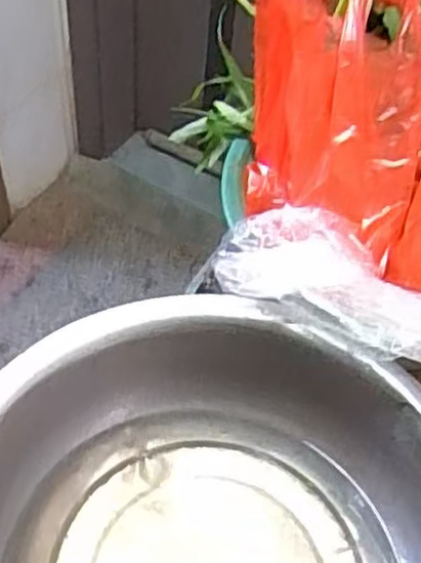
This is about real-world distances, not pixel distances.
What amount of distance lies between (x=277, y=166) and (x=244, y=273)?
142 mm

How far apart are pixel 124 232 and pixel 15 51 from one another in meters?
0.488

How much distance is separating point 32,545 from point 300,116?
0.451 meters

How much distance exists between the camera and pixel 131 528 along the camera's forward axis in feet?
2.042

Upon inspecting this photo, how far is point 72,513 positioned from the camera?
62.5cm

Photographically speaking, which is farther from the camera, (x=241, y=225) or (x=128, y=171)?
(x=128, y=171)

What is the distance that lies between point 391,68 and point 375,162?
0.259 ft

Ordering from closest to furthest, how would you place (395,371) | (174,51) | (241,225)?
(395,371) < (241,225) < (174,51)

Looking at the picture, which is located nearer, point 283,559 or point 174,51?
point 283,559

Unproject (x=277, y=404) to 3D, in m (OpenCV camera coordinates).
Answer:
(0.062, 0.115, 0.680)

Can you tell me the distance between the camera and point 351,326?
1.987 feet

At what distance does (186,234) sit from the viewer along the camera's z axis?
152.4cm

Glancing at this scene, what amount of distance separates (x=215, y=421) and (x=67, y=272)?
872 mm

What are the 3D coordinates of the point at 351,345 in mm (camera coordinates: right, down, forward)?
(115, 54, 612)

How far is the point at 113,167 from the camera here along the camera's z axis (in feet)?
5.358

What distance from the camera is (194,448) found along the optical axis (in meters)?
0.674

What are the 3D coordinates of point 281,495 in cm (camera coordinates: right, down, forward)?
(6.5, 19.4, 65.4)

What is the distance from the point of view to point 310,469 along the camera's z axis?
0.663m

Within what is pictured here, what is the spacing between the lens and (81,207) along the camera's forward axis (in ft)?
5.167

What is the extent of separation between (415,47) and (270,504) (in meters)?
0.414

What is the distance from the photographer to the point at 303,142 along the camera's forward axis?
703 millimetres

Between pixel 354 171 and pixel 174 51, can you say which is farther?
pixel 174 51

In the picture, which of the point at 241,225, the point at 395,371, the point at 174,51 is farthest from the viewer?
the point at 174,51
